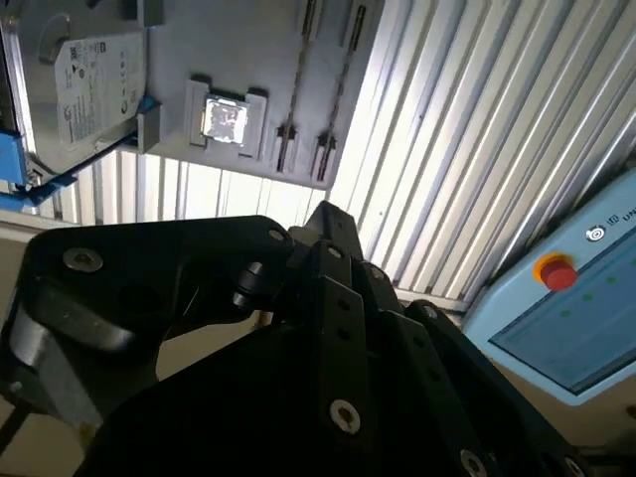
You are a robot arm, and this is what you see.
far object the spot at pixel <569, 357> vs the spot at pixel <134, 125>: the spot at pixel <569, 357>
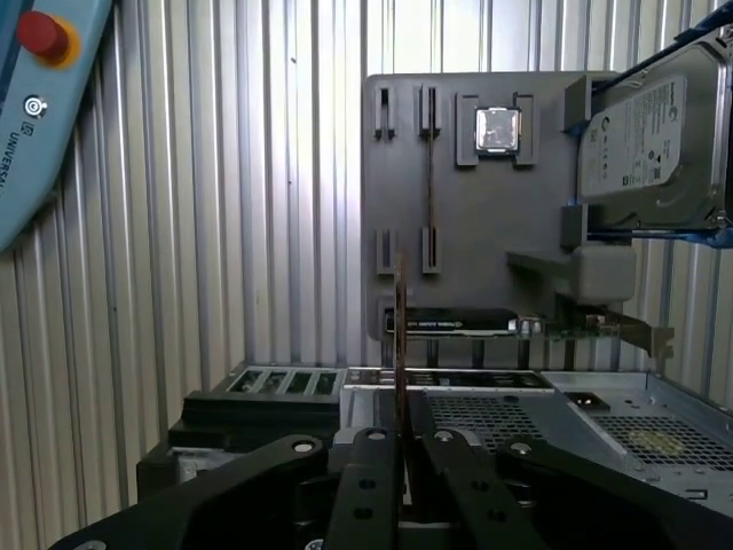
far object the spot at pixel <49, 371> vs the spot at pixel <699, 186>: the spot at pixel <49, 371>
